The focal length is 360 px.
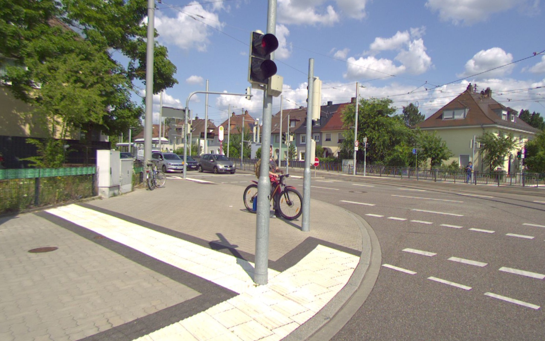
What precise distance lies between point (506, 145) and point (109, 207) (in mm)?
40548

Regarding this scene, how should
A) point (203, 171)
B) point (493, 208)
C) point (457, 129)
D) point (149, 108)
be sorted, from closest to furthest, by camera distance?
point (493, 208) < point (149, 108) < point (203, 171) < point (457, 129)

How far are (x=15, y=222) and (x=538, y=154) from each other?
44.3 meters

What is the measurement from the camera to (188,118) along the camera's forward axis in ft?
72.5

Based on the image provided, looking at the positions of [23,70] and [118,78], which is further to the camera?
[118,78]

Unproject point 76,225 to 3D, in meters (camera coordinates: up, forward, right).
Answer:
(-1.00, 6.84, -3.70)

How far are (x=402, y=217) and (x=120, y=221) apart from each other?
6.98 m

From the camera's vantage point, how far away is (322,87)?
7.80 m

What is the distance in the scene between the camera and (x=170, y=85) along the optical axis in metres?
16.6

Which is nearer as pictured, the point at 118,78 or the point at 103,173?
the point at 103,173

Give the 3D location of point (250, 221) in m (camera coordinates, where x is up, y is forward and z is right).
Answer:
(-1.10, 8.22, -0.50)

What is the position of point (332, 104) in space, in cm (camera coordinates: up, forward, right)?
(1135, 6450, 1066)

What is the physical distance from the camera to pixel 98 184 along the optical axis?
35.8 feet

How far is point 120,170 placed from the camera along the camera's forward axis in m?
11.7

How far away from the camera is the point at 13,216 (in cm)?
745

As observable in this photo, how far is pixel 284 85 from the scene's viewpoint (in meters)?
4.34

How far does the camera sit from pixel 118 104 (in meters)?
15.8

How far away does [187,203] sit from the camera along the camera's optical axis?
10.5 metres

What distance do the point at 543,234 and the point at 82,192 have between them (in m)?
11.4

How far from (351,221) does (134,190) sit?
791 centimetres

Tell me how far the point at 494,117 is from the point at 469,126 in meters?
2.84

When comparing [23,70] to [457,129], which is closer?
[23,70]

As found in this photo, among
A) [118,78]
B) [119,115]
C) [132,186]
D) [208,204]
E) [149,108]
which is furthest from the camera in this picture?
[119,115]
